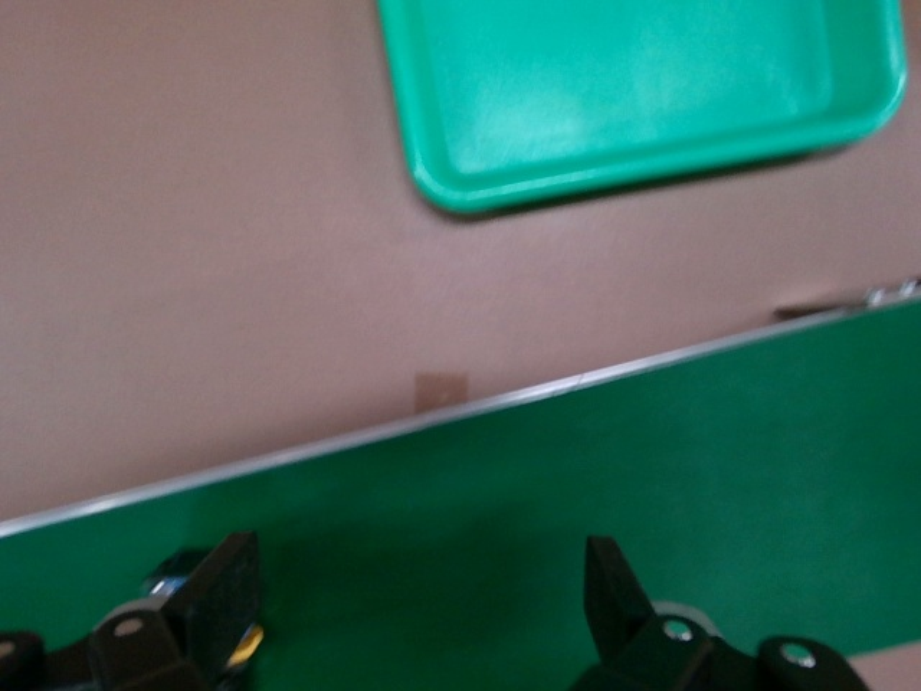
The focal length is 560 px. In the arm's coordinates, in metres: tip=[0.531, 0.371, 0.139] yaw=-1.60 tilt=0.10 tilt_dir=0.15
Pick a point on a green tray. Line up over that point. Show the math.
Green tray: pixel (533, 100)
Spot straight below the gripper: (440, 484)
Offset right in the picture: about 0.048 m
Offset up in the picture: about 0.189 m
Picture right, in the arm's axes = (cos(yaw), sin(yaw)) = (cos(-1.60), sin(-1.60)) = (-0.029, -1.000)
Picture up, in the arm's axes = (-sin(yaw), cos(yaw)) = (1.000, -0.029)
Move = offset right * picture right + offset up * picture up = 0.048 * (-0.029, -1.000) + 0.189 * (1.000, -0.029) = (0.188, -0.053) m
Target = tip + move = (0.531, 0.371) + (0.188, -0.053) = (0.719, 0.318) m
Length of the move = sqrt(0.188^2 + (-0.053)^2) = 0.195 m
Already lined up (within 0.02 m)? 0.195 >= 0.02, so no
